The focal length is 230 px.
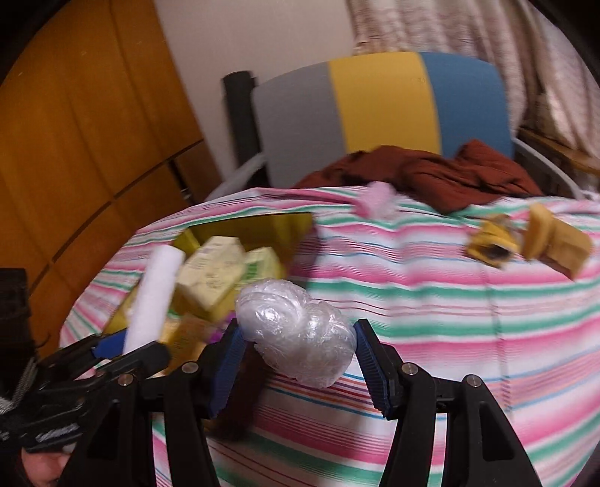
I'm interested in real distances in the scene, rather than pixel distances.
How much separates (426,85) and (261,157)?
777 millimetres

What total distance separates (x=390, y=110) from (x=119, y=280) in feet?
3.42

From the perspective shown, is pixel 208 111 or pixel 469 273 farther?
pixel 208 111

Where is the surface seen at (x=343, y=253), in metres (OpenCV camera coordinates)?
(0.057, -0.011, 0.291)

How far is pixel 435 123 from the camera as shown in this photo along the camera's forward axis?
0.64 meters

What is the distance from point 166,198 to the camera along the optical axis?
100.8 centimetres

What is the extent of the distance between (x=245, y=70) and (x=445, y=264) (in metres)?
1.29

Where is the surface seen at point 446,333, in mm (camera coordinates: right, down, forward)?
(135, 66, 173)

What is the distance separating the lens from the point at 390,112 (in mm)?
685

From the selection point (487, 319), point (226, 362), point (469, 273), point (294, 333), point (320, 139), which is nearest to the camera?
point (226, 362)

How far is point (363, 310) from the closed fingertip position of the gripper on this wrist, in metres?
0.12

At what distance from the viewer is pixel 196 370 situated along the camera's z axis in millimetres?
71

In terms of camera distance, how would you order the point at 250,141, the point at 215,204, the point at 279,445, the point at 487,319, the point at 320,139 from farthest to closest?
the point at 250,141, the point at 320,139, the point at 215,204, the point at 487,319, the point at 279,445

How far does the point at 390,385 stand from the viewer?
0.218ft

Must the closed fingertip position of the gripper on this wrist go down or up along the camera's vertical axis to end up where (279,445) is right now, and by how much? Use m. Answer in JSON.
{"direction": "down", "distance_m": 0.112}

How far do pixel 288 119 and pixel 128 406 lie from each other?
3.352 feet

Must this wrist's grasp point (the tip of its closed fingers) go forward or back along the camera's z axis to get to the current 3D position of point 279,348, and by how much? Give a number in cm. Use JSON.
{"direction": "back", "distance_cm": 2.7}

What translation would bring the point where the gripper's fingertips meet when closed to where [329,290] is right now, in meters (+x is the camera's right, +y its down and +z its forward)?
(0.033, -0.006, 0.127)

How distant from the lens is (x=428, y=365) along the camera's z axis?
0.16 m

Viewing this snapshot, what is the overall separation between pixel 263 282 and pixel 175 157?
125.9 centimetres

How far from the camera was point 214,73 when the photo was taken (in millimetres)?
917

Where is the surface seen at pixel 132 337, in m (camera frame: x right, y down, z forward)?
(-0.110, 0.050, 0.119)

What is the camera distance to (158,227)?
631mm

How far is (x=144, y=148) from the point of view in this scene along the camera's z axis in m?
0.83

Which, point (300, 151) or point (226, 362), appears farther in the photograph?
point (300, 151)

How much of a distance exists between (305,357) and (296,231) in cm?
23.7

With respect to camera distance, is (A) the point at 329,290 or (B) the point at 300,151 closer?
(A) the point at 329,290
